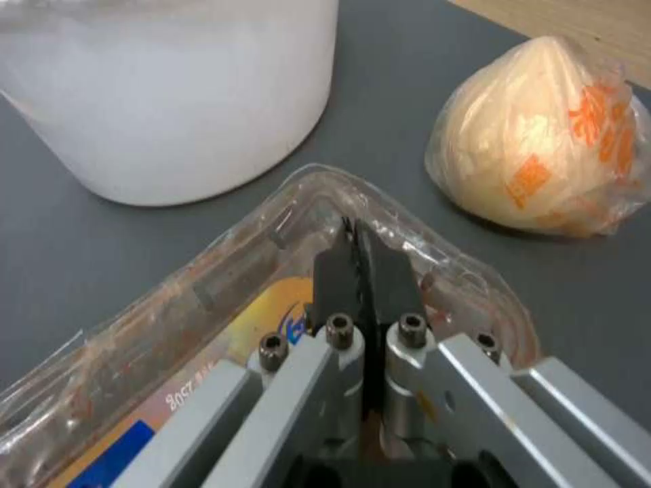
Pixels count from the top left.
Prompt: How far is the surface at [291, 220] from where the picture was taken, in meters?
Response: roughly 0.171 m

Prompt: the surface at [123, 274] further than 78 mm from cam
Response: yes

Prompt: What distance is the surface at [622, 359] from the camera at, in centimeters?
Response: roughly 12.7 cm

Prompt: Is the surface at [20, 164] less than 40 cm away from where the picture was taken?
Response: yes

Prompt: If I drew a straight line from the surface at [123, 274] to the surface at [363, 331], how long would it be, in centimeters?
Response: roughly 13.5 cm

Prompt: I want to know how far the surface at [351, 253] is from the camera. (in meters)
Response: roughly 0.125 m

